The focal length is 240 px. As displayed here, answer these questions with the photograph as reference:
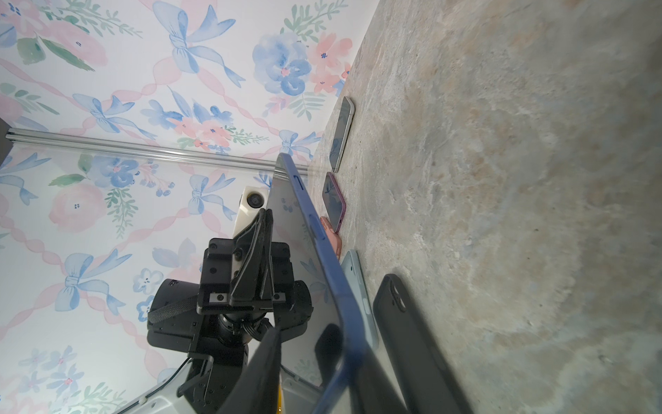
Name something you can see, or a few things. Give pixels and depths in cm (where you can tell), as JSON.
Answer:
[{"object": "light blue case", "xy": [358, 287]}, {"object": "black phone case", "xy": [405, 323], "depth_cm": 27.2}]

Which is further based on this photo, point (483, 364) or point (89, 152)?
point (89, 152)

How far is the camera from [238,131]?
73.0cm

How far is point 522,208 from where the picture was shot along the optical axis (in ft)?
0.558

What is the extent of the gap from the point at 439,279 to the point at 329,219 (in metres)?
0.366

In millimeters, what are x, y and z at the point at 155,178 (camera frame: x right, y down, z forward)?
(-601, -90, 758)

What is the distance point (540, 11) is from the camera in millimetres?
170

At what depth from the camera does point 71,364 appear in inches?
20.79

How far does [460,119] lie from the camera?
0.225 metres

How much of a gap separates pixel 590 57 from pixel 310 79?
1.712 ft

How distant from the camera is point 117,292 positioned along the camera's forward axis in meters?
0.607

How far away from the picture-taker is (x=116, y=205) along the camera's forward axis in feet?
2.255

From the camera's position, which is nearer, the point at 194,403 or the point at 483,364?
the point at 483,364

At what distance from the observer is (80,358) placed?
1.762 feet

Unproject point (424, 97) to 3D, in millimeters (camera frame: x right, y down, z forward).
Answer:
(104, -117, 276)

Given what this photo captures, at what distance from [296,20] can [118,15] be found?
0.349m

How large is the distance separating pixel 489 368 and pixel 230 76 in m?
0.667

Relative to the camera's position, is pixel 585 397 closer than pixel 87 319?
Yes
